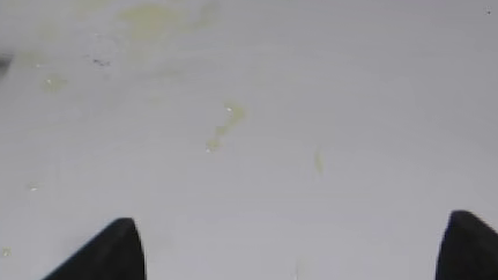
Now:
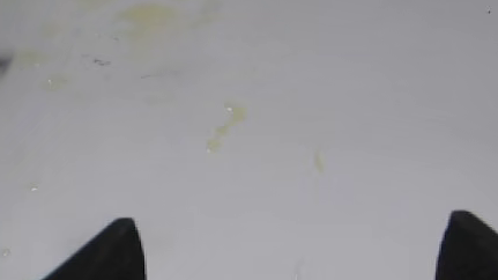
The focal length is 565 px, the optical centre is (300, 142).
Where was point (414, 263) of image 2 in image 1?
[412, 263]
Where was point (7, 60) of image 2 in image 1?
[7, 61]
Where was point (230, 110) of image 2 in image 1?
[229, 110]
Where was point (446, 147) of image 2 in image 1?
[445, 147]
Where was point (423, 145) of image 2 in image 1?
[422, 145]
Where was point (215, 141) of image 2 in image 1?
[214, 142]
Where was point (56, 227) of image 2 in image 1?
[55, 227]
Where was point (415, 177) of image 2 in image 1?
[414, 177]
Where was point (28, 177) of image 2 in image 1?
[27, 177]
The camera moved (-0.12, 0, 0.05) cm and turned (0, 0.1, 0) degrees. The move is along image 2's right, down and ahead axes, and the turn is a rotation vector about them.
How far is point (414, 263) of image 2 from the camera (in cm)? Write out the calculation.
Same point in image 1: (412, 263)
Lens distortion: small
Corrected for the turn = (412, 263) rotated by (0, -0.1, 0) degrees = (411, 263)
Disparity in x = 411 − 414 = -3 px, too small to triangulate
Depth by eye ≈ 34.2 cm
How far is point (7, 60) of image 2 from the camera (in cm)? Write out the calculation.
Same point in image 1: (7, 61)
Lens distortion: small
Corrected for the turn = (7, 61) rotated by (0, -0.1, 0) degrees = (6, 61)
Disparity in x = 6 − 7 = -1 px, too small to triangulate
Depth by eye ≈ 43.4 cm
